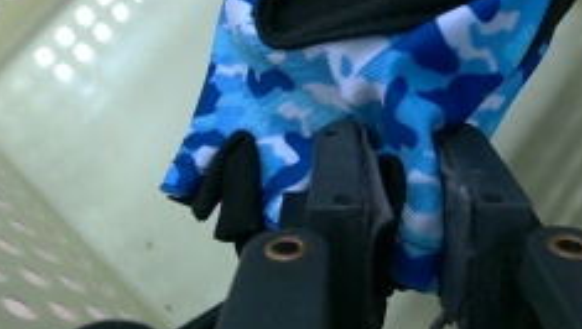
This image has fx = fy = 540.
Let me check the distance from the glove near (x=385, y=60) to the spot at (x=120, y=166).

17.6 cm

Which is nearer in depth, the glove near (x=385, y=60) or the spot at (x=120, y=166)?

The glove near (x=385, y=60)

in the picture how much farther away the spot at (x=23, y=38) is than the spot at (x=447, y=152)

19.0 cm

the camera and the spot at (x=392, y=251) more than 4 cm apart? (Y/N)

Y

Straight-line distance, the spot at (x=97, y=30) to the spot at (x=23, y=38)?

3.9 cm

